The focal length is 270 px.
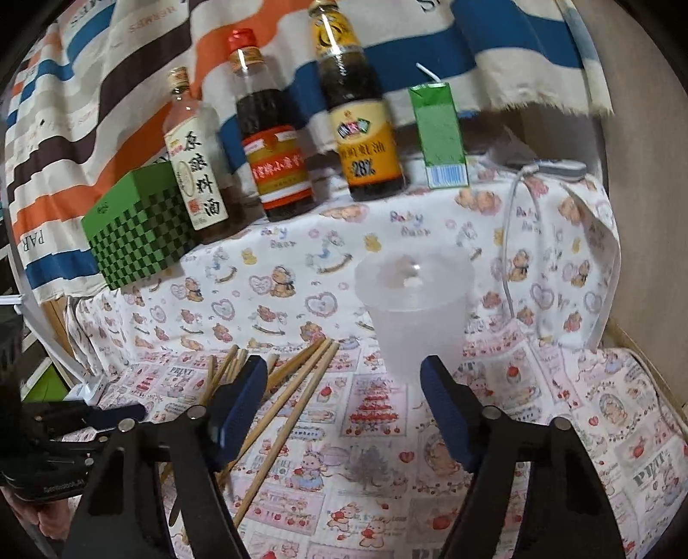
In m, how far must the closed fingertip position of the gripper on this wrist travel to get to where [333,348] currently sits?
0.168

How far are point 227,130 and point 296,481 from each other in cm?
37.0

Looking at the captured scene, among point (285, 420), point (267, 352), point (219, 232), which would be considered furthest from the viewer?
point (267, 352)

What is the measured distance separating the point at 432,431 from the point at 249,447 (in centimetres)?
15.4

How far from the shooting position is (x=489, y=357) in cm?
21.8

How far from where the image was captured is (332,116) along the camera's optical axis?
0.218 meters

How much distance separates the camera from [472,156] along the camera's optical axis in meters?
0.295

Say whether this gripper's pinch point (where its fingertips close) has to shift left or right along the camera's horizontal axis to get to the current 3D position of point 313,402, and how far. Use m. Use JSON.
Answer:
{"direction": "left", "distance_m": 0.030}

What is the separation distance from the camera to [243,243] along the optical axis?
10.44 inches

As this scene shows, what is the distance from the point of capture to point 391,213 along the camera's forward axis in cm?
23.1

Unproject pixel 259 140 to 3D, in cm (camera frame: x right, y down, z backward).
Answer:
(-8.9, -15.6, -23.4)

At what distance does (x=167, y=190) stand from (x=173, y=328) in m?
0.206

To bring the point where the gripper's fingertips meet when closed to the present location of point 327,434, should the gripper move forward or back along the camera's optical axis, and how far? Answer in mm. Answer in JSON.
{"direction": "forward", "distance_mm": 63}

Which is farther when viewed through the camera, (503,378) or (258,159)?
(258,159)

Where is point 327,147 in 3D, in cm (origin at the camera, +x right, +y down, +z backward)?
(-2.0, -15.9, -26.4)

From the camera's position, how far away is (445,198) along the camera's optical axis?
220 millimetres

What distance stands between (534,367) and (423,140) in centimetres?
22.8

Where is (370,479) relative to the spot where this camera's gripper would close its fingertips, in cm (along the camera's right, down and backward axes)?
(1.6, 9.5, -1.8)

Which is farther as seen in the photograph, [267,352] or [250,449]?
[267,352]

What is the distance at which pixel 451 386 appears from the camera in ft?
0.283

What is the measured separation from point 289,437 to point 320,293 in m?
0.152

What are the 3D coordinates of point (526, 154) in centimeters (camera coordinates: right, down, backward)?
(23.7, -17.7, -25.0)

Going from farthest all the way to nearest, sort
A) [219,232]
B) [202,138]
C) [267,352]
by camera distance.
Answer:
[267,352], [219,232], [202,138]

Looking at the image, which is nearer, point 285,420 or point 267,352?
point 285,420

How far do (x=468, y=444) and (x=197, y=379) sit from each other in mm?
337

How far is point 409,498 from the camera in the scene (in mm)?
127

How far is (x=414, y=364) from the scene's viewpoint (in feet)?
0.667
